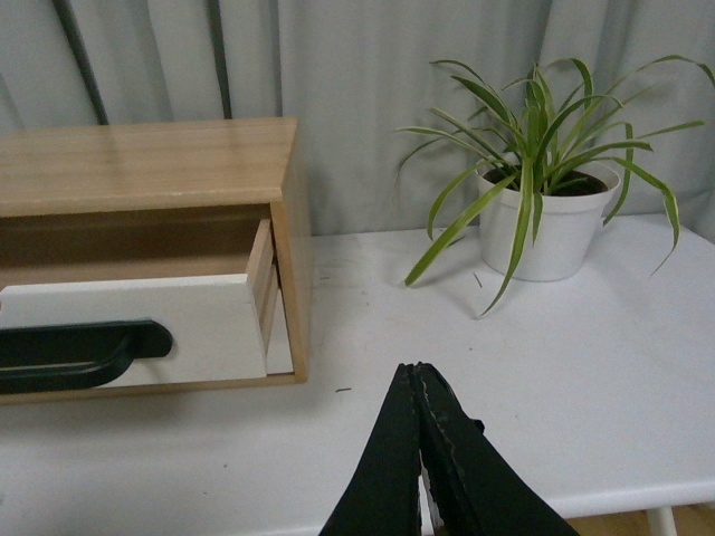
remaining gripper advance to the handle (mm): 116
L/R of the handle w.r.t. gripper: left
